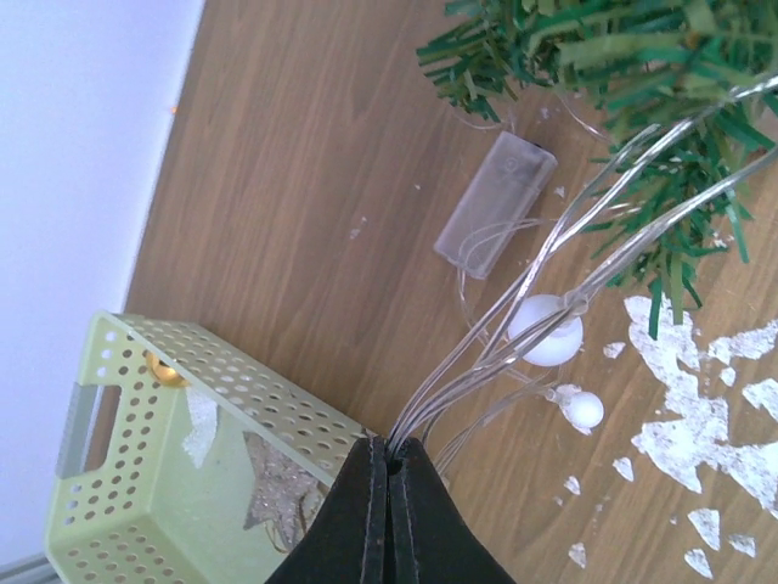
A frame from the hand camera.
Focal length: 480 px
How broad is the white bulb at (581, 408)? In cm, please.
1.9

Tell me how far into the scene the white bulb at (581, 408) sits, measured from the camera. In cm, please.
24.2

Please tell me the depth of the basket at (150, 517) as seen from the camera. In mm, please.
435

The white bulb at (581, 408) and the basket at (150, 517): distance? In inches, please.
15.7

